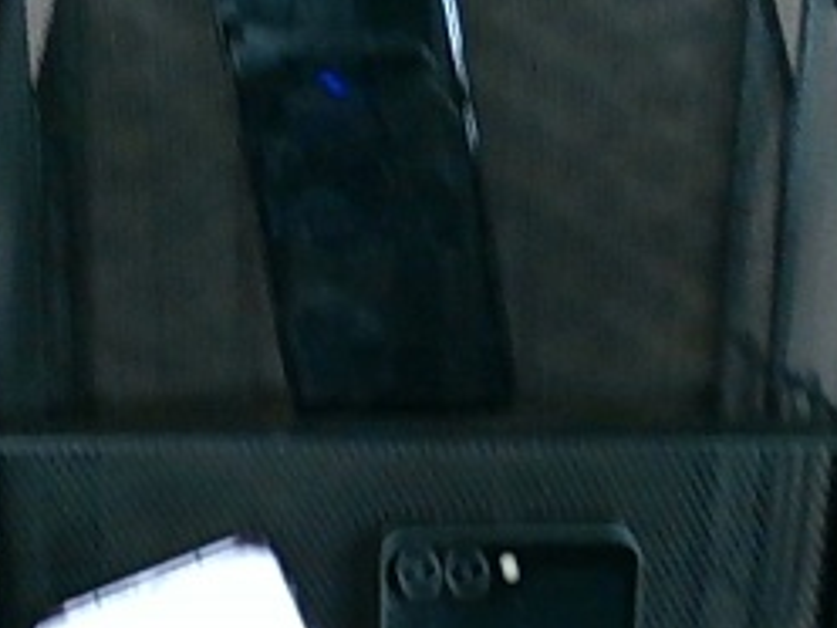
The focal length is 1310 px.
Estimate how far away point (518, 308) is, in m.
0.48
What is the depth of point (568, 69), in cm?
46.0
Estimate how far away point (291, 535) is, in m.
0.37
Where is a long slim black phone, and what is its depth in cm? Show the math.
Pixel: (335, 11)
Edge pixels: (254, 195), (476, 152)
Size in pixels = sqrt((476 - 254)^2 + (195 - 152)^2) = 226 px
Physical size: about 6.8 cm
Depth = focal length * physical size / size in pixels = 1310 * 6.8 / 226 = 39.4 cm
